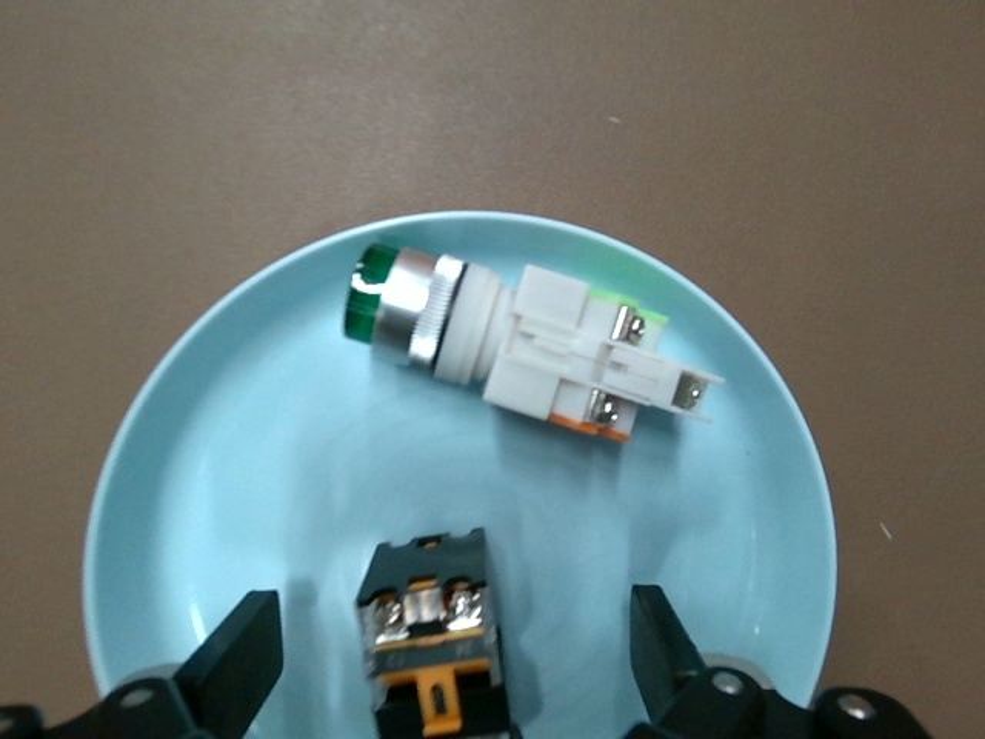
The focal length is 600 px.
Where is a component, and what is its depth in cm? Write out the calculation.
Position in the image: (562, 353)
Edge pixels: (351, 280), (703, 397)
Size in pixels = sqrt((703 - 351)^2 + (397 - 280)^2) = 371 px
Actual size: about 8.2 cm
Distance from the camera = focal length * actual size / size in pixels = 600 * 8.2 / 371 = 13.3 cm
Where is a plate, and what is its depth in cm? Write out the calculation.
Position in the image: (274, 453)
Edge pixels: (102, 475), (822, 475)
Size in pixels = 822 - 102 = 720 px
Actual size: about 17.6 cm
Distance from the camera = focal length * actual size / size in pixels = 600 * 17.6 / 720 = 14.7 cm
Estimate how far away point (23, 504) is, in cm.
15.7
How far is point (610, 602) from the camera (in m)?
0.164
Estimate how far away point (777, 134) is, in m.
0.161
